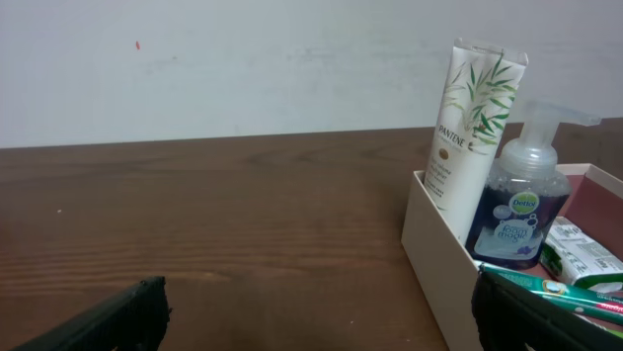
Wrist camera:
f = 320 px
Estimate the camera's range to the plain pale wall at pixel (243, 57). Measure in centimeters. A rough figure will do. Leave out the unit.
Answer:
55
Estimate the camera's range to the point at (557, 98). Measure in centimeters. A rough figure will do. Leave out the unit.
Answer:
64
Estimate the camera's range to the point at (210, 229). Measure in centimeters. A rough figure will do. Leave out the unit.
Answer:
38
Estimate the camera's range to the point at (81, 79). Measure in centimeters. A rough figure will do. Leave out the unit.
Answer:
54
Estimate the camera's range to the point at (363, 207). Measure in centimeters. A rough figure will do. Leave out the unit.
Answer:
42
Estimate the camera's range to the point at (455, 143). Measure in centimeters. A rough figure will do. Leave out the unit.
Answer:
25
